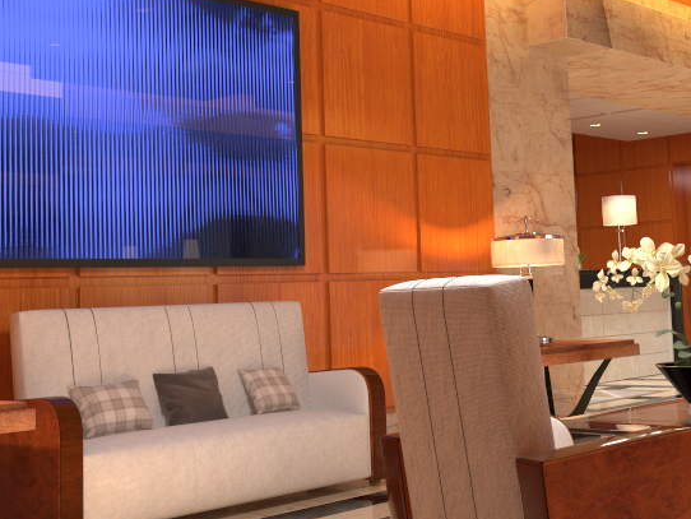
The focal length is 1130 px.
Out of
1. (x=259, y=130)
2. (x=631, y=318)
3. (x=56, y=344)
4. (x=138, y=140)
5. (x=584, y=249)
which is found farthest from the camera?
(x=584, y=249)

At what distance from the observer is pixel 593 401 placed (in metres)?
9.60

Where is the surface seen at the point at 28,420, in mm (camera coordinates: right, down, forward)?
(-1140, 575, 4279)

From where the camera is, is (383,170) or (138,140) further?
(383,170)

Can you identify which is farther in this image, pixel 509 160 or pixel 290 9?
pixel 509 160

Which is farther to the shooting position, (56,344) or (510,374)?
(56,344)

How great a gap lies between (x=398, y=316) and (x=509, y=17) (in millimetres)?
5605

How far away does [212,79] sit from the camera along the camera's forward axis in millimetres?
5971

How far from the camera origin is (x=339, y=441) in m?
5.52

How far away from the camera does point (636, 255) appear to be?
4032 millimetres

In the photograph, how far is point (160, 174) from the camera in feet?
18.8

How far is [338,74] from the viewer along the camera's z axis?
264 inches

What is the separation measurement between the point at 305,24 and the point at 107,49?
4.56ft

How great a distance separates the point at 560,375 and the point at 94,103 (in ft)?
13.7

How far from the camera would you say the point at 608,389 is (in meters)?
10.6

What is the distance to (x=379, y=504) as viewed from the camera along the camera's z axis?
207 inches

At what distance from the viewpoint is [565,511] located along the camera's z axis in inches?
93.6

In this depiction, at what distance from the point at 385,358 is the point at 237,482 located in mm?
1939

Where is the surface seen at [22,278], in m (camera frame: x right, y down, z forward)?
(-1.45, 0.08, 5.27)

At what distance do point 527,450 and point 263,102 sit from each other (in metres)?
4.05

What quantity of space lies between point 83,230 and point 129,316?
470 mm

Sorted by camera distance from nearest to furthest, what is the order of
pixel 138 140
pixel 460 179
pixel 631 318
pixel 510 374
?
pixel 510 374, pixel 138 140, pixel 460 179, pixel 631 318

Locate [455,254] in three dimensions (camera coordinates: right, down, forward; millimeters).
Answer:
(720, -33, 7363)
